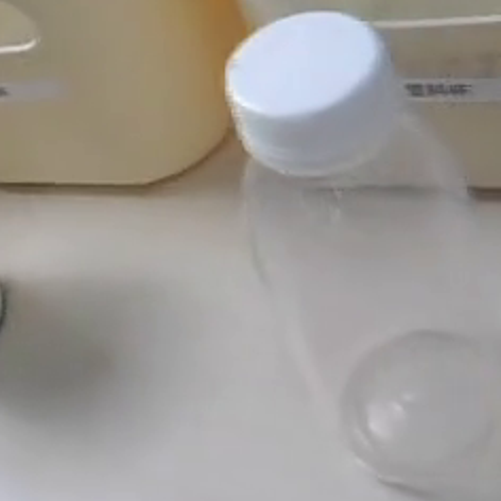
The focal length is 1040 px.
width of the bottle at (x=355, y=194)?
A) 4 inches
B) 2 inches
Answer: B)
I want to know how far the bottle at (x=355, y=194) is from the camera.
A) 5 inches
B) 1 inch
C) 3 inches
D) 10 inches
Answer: D)
